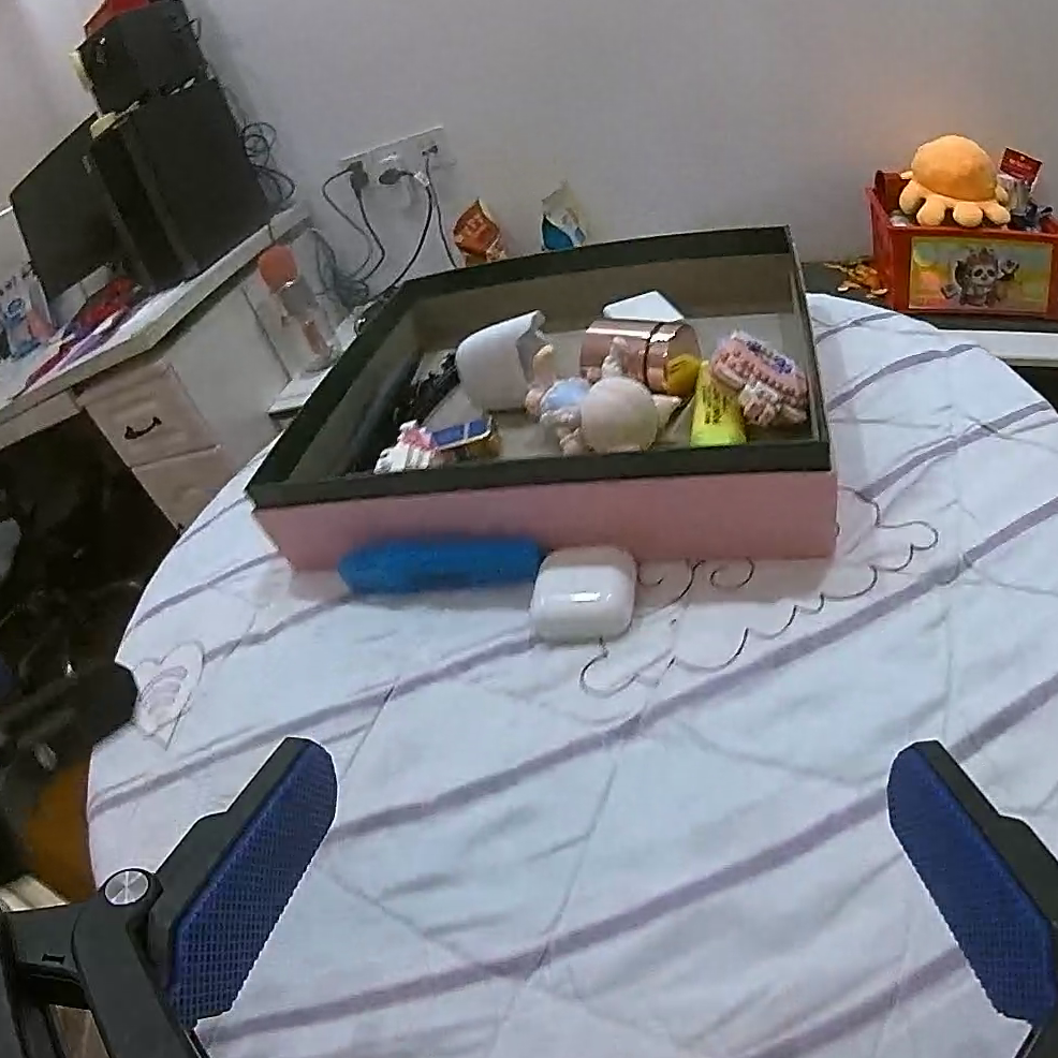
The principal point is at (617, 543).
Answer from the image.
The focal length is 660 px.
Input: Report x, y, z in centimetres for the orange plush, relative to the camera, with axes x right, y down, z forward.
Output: (53.7, -59.5, 79.9)
